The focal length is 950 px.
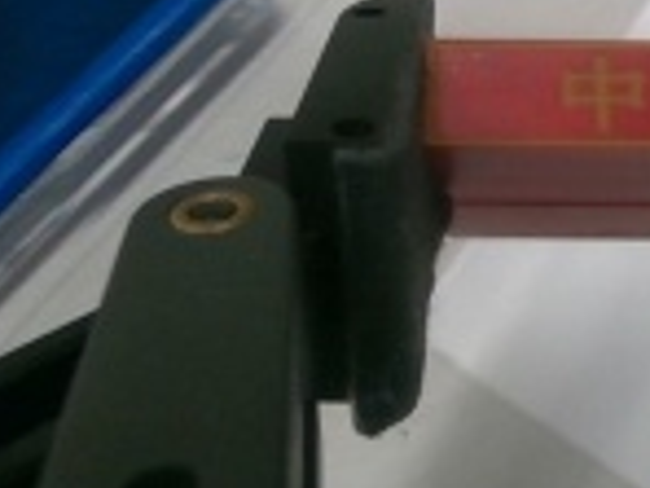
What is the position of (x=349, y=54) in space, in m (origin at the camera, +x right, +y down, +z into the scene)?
(0.003, -0.019, 0.096)

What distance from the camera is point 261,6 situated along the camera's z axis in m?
0.19

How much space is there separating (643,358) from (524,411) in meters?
0.02

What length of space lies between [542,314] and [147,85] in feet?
0.26

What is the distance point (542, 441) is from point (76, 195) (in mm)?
92

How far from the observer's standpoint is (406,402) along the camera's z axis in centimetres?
9.3

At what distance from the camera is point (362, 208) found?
0.08m

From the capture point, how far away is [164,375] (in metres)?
0.07

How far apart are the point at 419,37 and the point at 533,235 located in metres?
0.03

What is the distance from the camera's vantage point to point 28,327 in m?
0.18

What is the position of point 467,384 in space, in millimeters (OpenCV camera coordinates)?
(25, 24, 163)

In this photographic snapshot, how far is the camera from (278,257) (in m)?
0.07

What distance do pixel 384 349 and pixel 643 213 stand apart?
38 mm

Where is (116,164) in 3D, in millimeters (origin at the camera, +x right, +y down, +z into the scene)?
(-36, -15, 182)

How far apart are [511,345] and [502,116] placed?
75mm

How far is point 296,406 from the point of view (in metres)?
0.06

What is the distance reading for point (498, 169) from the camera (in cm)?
10.0

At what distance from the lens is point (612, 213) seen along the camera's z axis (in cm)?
10.8
